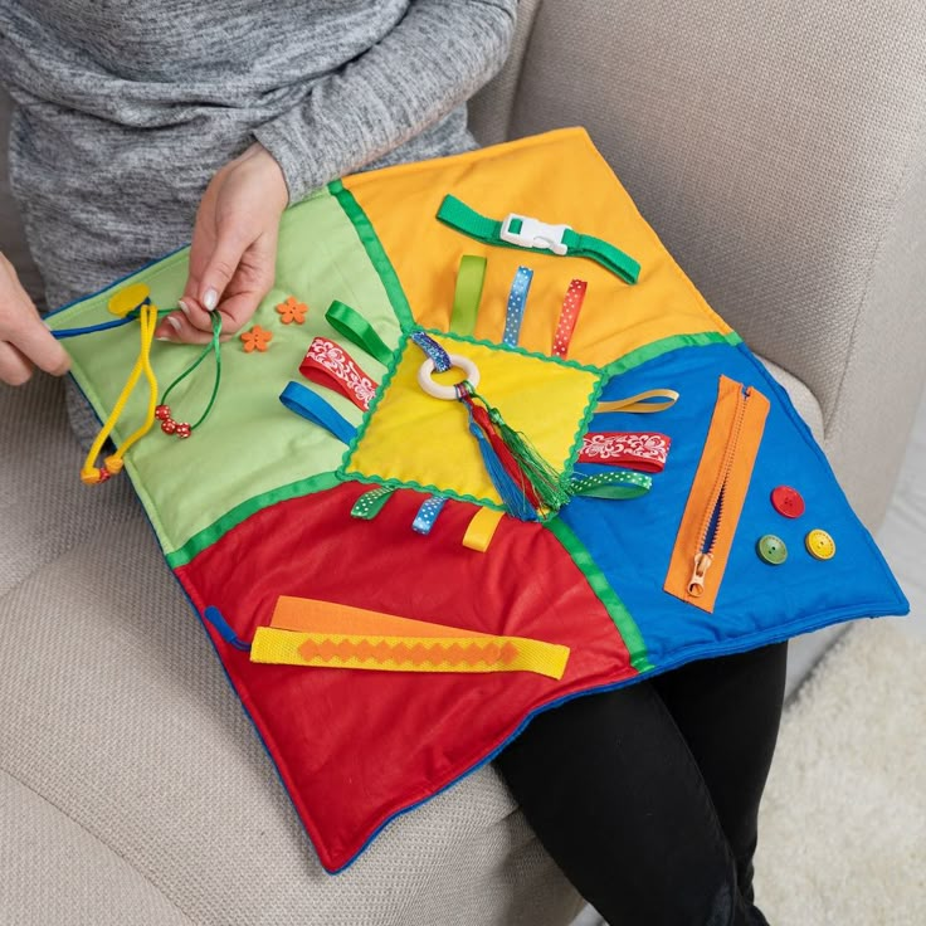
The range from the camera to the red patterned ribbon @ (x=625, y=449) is 1133 millimetres.
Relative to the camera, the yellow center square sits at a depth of 1151 millimetres.
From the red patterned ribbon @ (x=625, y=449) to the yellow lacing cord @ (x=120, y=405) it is 382 millimetres.
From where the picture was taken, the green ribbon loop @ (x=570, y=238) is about 1245 millimetres away.
